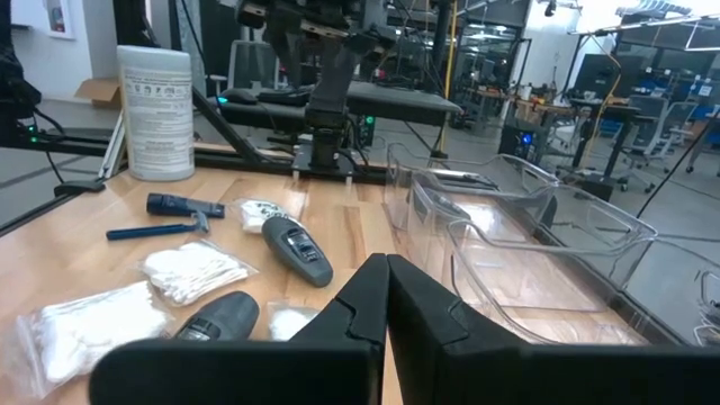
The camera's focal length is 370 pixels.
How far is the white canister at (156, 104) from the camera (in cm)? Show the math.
True span ~ 20.9 cm
Edge pixels: (153, 49), (161, 180)
Span in the image = sqrt((161 - 153)**2 + (180 - 49)**2) = 131 px
Distance = focal length * true span / span in the image = 370 * 20.9 / 131 = 59.0 cm
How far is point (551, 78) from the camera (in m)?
5.179
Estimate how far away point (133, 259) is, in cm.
40.5
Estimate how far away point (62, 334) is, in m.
0.266
